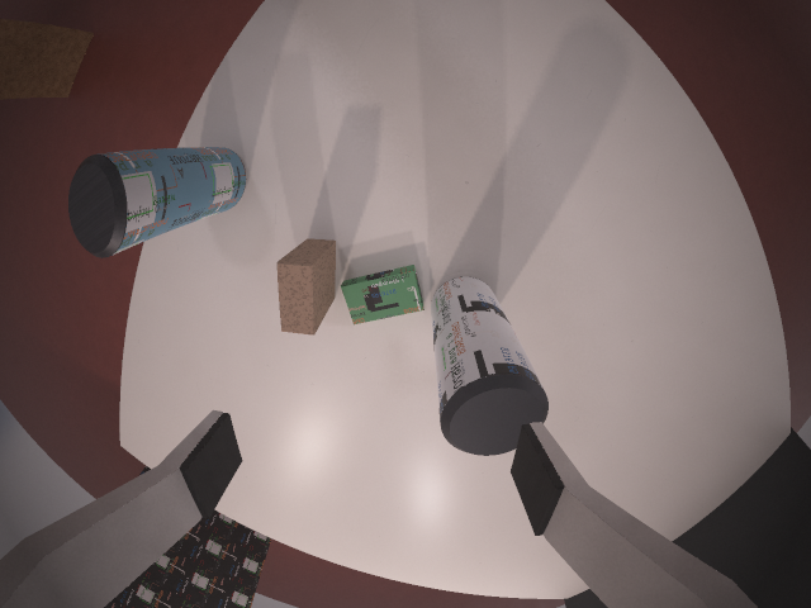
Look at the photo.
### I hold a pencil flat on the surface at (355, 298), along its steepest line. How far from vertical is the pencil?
about 90°

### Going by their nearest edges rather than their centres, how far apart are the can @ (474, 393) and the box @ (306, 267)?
about 77 mm

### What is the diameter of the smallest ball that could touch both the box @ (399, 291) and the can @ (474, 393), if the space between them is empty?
about 5 mm

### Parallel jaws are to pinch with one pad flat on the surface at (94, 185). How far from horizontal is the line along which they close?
about 90°

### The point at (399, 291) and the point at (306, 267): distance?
about 81 mm

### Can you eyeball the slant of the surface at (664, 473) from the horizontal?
about 0°

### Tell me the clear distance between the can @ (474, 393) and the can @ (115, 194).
about 171 mm

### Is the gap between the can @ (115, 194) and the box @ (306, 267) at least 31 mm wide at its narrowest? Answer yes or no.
yes

